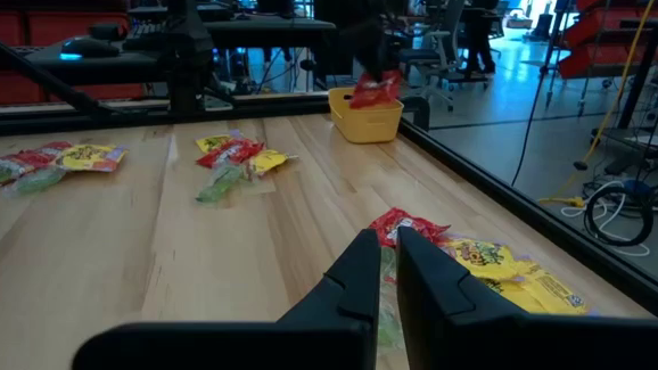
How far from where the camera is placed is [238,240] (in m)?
0.371

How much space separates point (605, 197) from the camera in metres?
1.981

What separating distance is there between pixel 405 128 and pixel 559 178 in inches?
89.21

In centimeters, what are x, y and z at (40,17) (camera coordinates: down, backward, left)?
(-99.1, -223.1, 170.7)

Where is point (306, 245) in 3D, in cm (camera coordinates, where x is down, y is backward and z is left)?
(5.9, -36.6, 2.1)

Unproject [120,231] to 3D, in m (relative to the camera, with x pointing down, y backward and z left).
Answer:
(0.047, -0.383, 0.212)

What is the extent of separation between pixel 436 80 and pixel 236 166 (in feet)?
14.506

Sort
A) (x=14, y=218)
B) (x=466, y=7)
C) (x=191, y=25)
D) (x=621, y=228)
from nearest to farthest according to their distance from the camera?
(x=14, y=218) < (x=191, y=25) < (x=621, y=228) < (x=466, y=7)

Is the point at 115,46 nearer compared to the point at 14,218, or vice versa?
the point at 14,218

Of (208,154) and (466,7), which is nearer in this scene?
(208,154)

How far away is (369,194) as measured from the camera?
0.459 metres

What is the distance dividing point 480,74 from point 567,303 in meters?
4.921

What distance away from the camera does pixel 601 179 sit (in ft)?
7.879

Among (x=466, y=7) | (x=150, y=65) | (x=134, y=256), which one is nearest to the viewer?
(x=134, y=256)

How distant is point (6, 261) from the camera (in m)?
0.340

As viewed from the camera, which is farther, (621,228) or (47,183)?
(621,228)

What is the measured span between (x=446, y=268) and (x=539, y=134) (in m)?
3.618

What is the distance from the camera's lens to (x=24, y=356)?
0.253 m

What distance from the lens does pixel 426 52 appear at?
3.732 m

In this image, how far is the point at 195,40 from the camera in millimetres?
630

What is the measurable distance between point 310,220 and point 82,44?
88.9 cm

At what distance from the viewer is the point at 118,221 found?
0.398 metres

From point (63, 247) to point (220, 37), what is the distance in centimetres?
76.5
